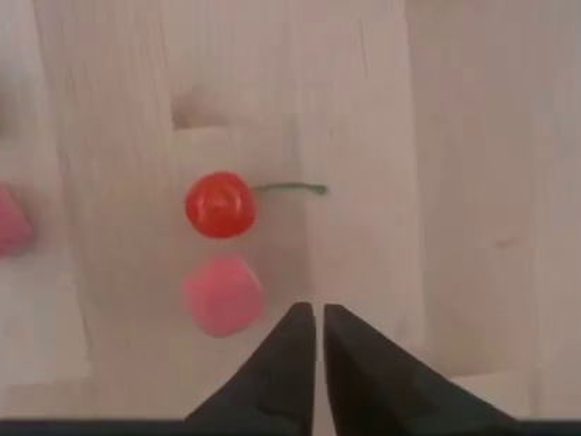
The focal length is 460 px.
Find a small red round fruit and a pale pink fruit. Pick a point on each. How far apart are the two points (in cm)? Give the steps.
Small red round fruit: pixel (220, 209), depth ~ 16.3 cm
Pale pink fruit: pixel (220, 288), depth ~ 16.8 cm
Difference in the image plane ~ 2.8 cm
Depth difference = 16.8 - 16.3 = 0.5 cm
Straight-line distance = sqrt(difference in the image plane**2 + depth difference**2) = sqrt(2.8**2 + 0.5**2) = 2.8 cm
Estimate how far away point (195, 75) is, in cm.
17.7
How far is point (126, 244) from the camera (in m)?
0.183
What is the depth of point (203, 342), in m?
0.188
